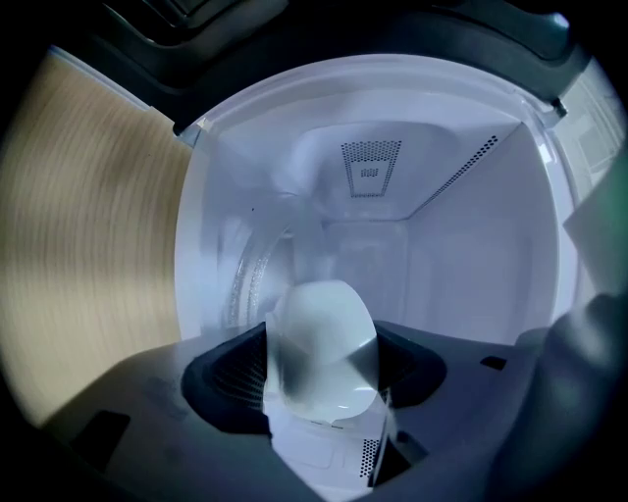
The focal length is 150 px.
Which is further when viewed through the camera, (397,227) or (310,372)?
(397,227)

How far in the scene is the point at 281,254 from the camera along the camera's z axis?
14.4 cm

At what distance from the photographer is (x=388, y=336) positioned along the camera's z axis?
60 millimetres

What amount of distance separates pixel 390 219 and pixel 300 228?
171mm

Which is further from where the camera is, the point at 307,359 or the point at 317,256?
the point at 317,256

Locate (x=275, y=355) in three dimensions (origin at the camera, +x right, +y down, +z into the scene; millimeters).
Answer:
(-24, 61, 73)

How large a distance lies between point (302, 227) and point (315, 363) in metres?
0.149

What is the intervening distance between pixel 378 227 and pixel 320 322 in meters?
0.239

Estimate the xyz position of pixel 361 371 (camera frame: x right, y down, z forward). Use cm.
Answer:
(2.2, 5.9, 5.9)

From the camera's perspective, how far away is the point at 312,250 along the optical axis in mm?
220

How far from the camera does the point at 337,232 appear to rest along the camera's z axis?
28.5 centimetres

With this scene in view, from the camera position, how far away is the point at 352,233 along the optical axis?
0.914 ft

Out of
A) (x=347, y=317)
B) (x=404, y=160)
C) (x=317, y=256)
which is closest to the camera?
(x=347, y=317)

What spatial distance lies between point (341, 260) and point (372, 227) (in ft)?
0.280

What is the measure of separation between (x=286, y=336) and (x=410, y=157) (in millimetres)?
170

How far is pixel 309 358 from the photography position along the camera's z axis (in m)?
0.063

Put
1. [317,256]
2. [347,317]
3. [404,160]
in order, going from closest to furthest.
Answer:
[347,317] → [404,160] → [317,256]

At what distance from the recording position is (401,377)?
0.166ft

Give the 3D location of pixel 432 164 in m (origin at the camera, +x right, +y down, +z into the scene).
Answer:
(0.104, -0.078, 0.103)

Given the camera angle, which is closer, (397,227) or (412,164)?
(412,164)

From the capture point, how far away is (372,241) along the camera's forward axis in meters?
0.270

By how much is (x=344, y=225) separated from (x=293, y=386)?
258 mm

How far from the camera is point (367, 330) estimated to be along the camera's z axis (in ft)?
0.223
